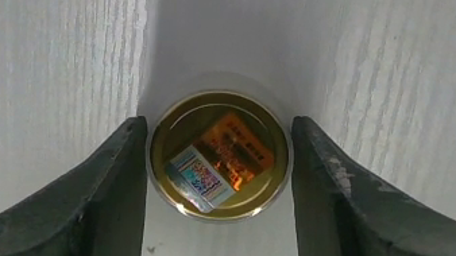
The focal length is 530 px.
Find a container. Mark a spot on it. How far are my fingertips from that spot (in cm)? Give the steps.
Where the fingertips would meet: pixel (219, 129), depth ≈ 14.9 cm
Container: pixel (217, 148), depth ≈ 13.8 cm
Forward = object depth - fingertip depth = 13.8 - 14.9 = -1.1 cm
Right of the fingertips ≈ 0.0 cm
Down from the fingertips ≈ 0.4 cm
Distance = √(forward² + right² + down²) = √((-1.1)² + 0.0² + 0.4²) = 1.2 cm
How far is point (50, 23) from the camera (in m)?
0.144
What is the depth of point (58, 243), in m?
0.069
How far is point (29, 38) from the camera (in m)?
0.145
